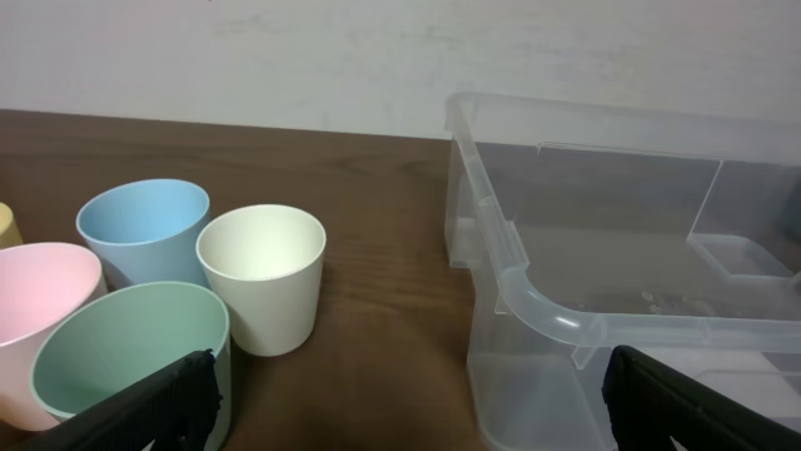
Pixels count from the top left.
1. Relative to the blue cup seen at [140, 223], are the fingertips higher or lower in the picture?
lower
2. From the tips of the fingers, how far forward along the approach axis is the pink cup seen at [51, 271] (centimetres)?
about 12.9cm
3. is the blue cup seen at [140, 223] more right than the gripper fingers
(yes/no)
no
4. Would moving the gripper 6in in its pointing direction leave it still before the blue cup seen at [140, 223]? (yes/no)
yes
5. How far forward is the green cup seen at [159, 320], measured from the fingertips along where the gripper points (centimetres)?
about 10.6cm
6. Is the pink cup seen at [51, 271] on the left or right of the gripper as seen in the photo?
left
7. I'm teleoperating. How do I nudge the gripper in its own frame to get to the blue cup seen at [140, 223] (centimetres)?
left: 19.2cm, then down: 5.6cm, then forward: 19.5cm
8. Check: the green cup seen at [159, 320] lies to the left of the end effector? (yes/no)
yes
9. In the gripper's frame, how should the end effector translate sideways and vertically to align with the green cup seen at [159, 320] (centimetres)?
left: 13.4cm, then down: 7.2cm
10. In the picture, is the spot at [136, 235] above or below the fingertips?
above
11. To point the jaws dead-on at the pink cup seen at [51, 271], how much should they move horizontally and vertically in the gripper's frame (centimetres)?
left: 20.5cm, then down: 5.5cm
